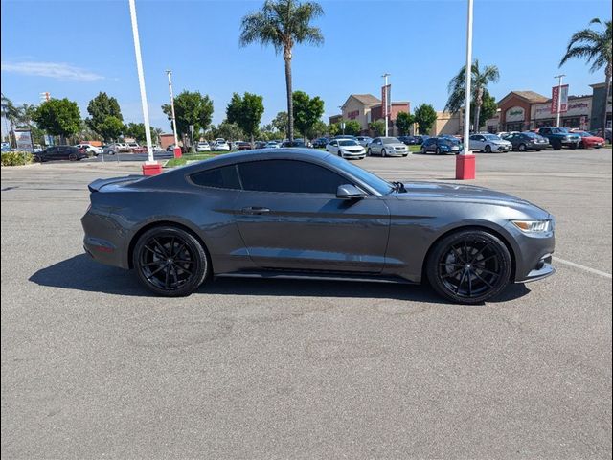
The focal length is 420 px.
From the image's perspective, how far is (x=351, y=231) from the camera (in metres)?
3.91

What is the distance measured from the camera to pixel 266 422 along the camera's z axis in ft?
7.79

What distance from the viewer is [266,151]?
170 inches

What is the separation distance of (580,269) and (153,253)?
4753 millimetres

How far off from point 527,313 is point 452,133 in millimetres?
79594

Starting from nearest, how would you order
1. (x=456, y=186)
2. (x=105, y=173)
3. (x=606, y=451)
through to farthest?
1. (x=606, y=451)
2. (x=456, y=186)
3. (x=105, y=173)

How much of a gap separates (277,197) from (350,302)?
3.98 feet

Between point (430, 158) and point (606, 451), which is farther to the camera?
point (430, 158)

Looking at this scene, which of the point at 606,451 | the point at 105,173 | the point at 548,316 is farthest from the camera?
the point at 105,173

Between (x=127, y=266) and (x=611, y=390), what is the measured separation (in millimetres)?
4142

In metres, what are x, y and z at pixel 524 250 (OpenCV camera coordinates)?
(1.97, 0.19, 3.80)

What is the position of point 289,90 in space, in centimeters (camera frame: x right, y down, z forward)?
(-120, -998, 3009)

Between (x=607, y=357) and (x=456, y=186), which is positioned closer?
(x=607, y=357)

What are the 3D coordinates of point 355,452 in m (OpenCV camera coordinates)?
(0.25, 1.14, 2.14)

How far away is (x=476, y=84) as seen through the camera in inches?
1885

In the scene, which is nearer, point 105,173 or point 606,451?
point 606,451

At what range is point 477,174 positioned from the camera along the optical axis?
16.1 meters

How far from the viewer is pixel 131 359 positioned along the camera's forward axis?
3039 millimetres

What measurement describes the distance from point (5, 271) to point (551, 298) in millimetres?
6094

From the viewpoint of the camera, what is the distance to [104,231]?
4.29 m

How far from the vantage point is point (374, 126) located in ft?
251

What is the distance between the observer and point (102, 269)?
509 cm

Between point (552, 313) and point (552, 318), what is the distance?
4.4 inches
